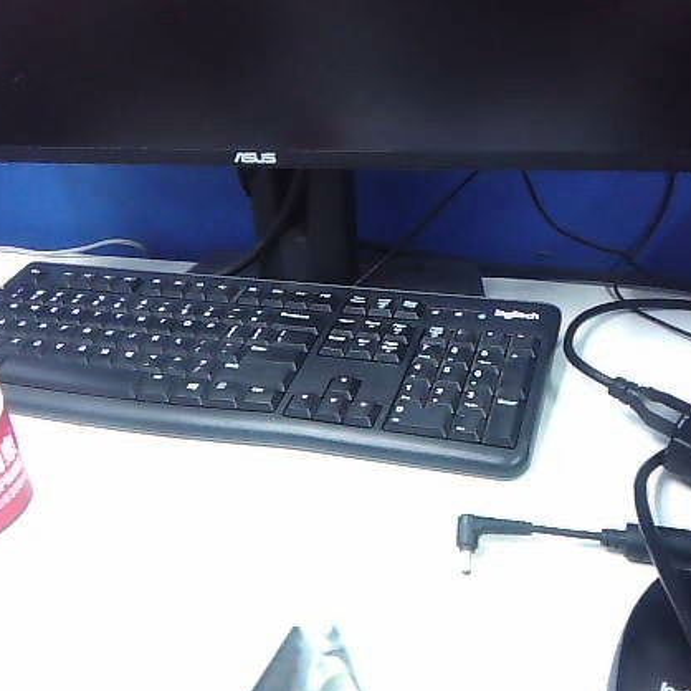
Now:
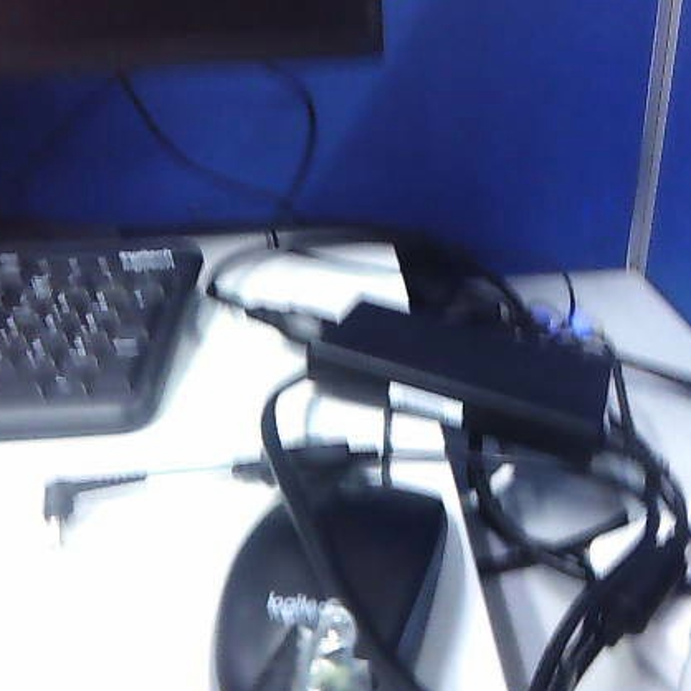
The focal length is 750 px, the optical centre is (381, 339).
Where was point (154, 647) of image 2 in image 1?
[546, 676]
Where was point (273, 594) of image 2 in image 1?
[665, 684]
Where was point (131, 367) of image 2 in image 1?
[512, 425]
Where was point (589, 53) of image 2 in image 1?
out of view
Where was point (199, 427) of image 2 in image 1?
[564, 487]
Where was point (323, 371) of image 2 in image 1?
[680, 462]
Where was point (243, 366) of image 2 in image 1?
[598, 433]
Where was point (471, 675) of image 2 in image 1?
out of view
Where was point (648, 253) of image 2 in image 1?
out of view
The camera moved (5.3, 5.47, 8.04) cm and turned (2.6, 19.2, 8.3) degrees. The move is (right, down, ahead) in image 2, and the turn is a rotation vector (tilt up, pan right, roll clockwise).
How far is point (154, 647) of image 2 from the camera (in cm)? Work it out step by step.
Match in image 1: (546, 676)
Lens distortion: small
Corrected for the turn = (546, 676) rotated by (-2.6, -19.2, -8.3) degrees = (342, 699)
Parallax in x = 342 − 154 = 188 px
Pixels from centre = 342 − 381 = -39 px
Depth = (focal length × move right − pixels from centre × move ahead) ÷ parallax = (750 × 5.3 − (-39) × 8.04) ÷ 188 = (3975 − (-313.56)) ÷ 188 = 4288.56 ÷ 188 = 22.8 cm
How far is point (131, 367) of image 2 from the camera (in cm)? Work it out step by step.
Match in image 1: (512, 425)
Lens distortion: small
Corrected for the turn = (512, 425) rotated by (-2.6, -19.2, -8.3) degrees = (273, 458)
Parallax in x = 273 − 131 = 142 px
Pixels from centre = 273 − 381 = -108 px
Depth = (focal length × move right − pixels from centre × move ahead) ÷ parallax = (750 × 5.3 − (-108) × 8.04) ÷ 142 = (3975 − (-868.32)) ÷ 142 = 4843.32 ÷ 142 = 34.1 cm
